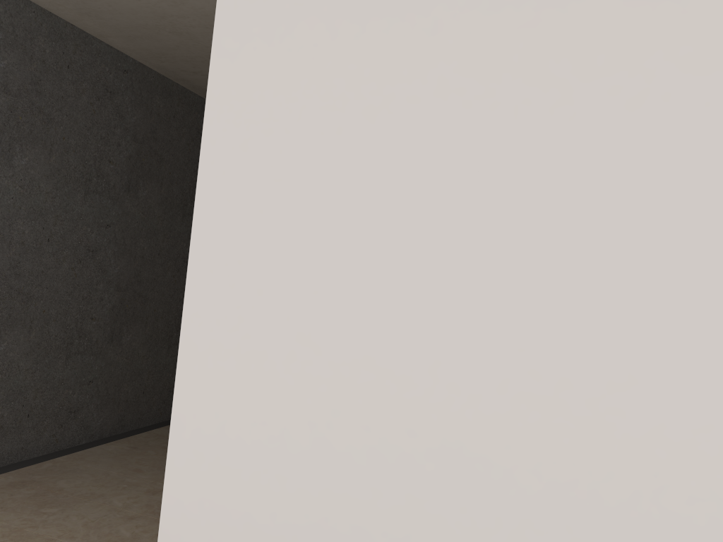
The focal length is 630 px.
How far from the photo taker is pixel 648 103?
4.66 ft

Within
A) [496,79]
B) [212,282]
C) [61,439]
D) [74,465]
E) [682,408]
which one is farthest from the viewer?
[61,439]

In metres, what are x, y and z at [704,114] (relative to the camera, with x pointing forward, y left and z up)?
(1.38, -0.76, 0.35)

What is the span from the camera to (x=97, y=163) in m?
3.87

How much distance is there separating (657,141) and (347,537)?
47.8 inches

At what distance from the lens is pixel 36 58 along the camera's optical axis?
338cm

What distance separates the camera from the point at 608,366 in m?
1.42

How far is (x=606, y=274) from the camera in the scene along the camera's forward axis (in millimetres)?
1430

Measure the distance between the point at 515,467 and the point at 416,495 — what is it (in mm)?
255

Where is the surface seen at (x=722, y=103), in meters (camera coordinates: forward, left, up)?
(1.37, -0.79, 0.37)

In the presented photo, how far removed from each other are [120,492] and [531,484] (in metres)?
2.46

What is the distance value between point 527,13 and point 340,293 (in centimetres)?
83

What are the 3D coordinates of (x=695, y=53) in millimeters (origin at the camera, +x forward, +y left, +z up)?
(1394, -744, 485)

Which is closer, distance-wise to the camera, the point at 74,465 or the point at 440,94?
the point at 440,94

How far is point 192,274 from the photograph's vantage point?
1785 millimetres

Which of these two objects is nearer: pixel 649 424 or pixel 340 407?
pixel 649 424

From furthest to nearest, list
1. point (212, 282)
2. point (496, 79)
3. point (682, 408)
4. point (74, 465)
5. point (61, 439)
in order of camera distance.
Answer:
1. point (61, 439)
2. point (74, 465)
3. point (212, 282)
4. point (496, 79)
5. point (682, 408)

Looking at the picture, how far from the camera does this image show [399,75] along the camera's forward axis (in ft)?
5.30

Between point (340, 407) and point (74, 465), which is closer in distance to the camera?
point (340, 407)

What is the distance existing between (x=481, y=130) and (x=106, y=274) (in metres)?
3.17

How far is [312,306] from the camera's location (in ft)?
5.45

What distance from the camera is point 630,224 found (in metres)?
1.42

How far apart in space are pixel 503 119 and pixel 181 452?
49.1 inches
